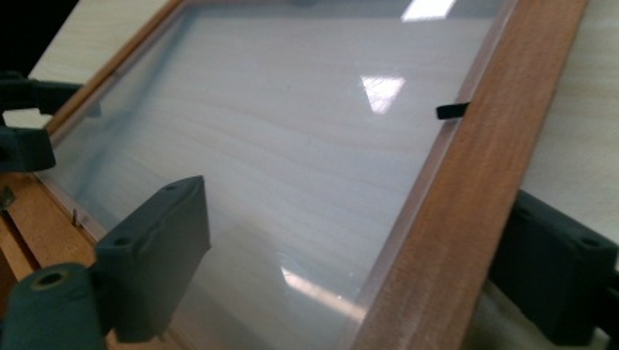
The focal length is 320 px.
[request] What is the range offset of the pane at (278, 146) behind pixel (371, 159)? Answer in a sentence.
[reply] In this image, the pane at (278, 146) is behind pixel (371, 159) by roughly 2.7 cm.
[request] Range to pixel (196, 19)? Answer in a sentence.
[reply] The camera sees pixel (196, 19) at a depth of 24.2 cm.
